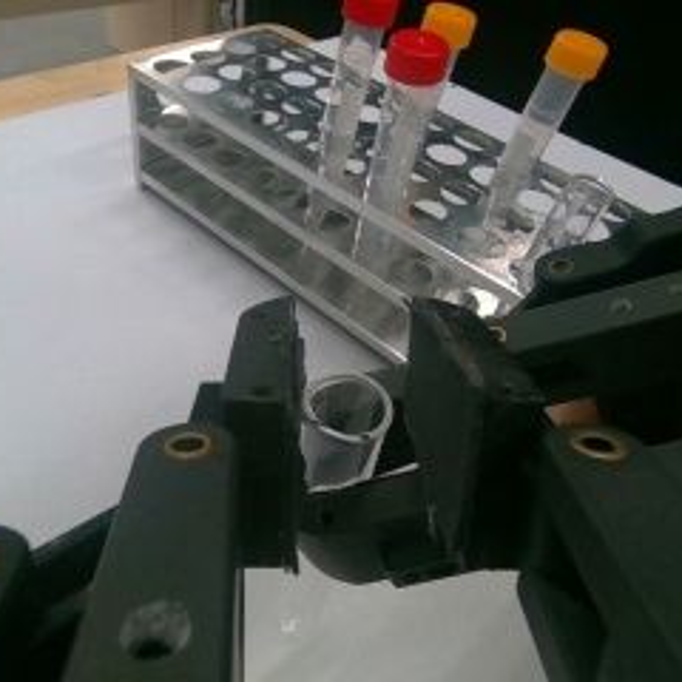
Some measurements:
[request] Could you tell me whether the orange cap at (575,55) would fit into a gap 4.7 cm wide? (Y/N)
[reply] Y
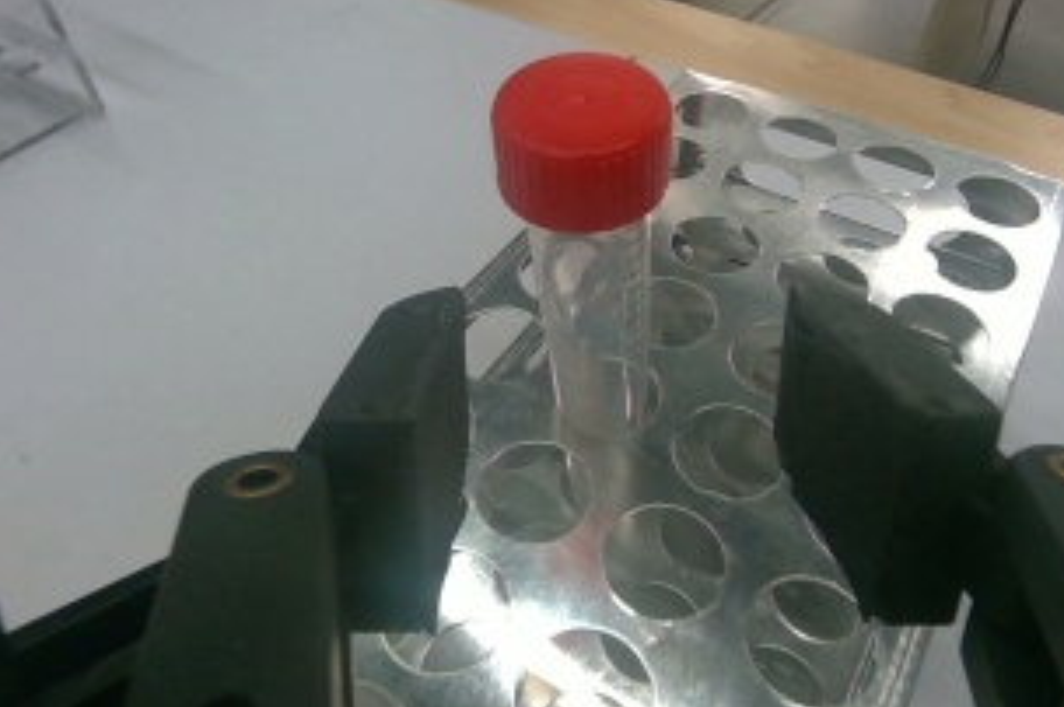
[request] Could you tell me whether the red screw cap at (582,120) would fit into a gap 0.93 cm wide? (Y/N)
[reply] N
